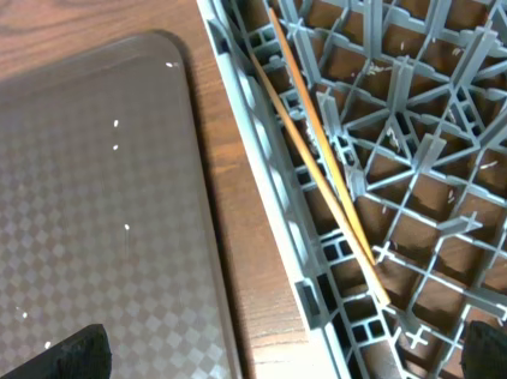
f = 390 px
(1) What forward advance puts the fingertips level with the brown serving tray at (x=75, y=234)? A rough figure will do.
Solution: 10 in
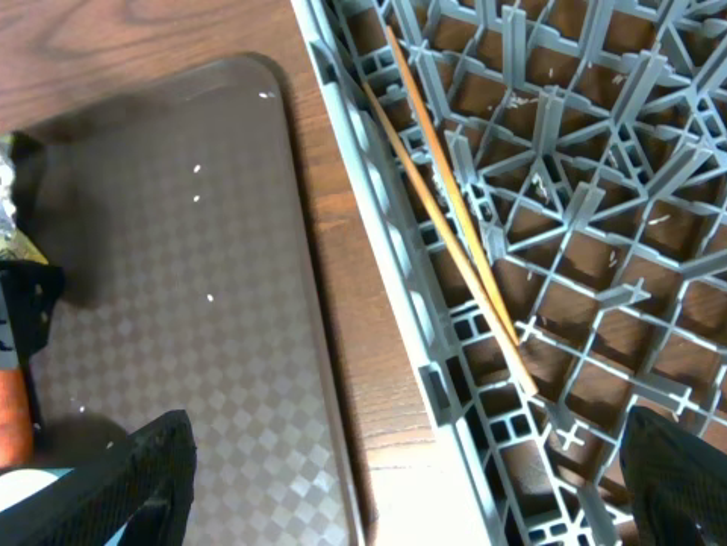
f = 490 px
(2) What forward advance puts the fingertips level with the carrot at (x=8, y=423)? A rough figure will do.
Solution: 8 in
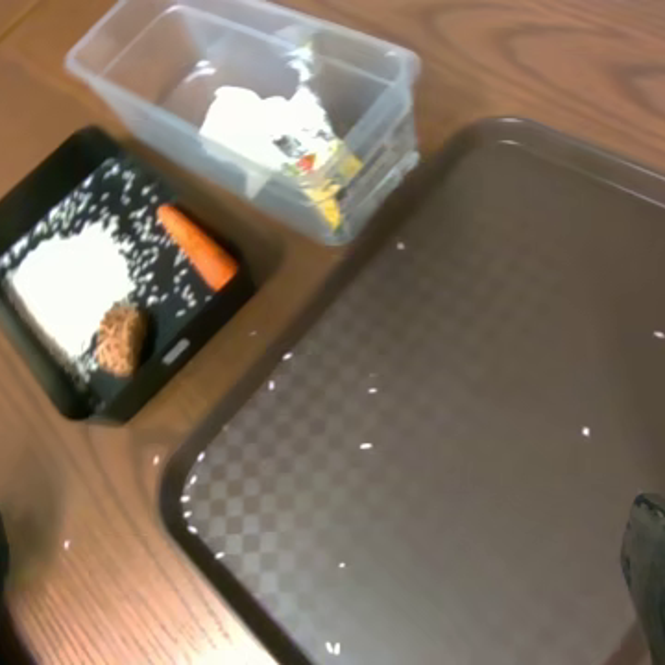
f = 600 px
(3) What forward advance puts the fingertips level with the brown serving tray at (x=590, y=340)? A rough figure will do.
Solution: 11 in
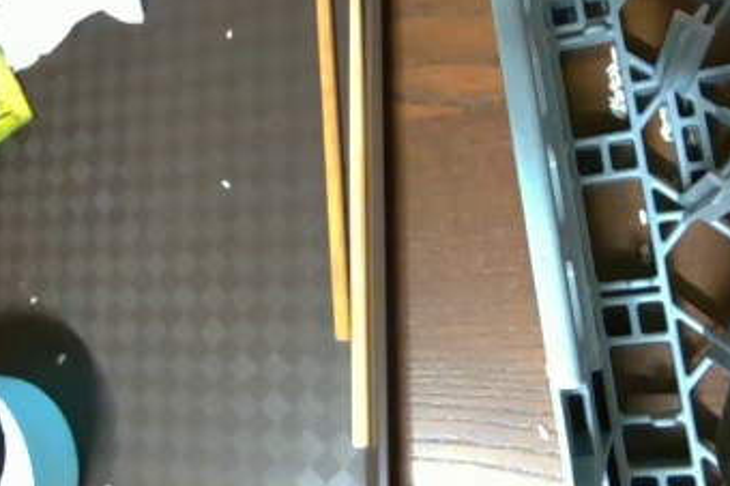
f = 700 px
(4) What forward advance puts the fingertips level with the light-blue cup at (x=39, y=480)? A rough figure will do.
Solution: 7 in
